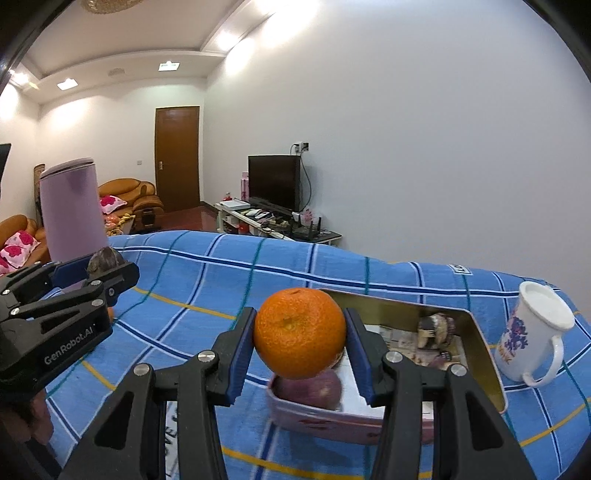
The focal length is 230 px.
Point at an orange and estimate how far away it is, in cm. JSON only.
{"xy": [300, 327], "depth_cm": 9.5}
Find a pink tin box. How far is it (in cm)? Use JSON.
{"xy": [360, 424], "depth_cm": 11.8}
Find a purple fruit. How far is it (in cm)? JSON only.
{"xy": [321, 390], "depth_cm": 13.4}
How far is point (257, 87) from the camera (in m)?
2.01
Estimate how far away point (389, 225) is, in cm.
129.4
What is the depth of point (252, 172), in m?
2.12
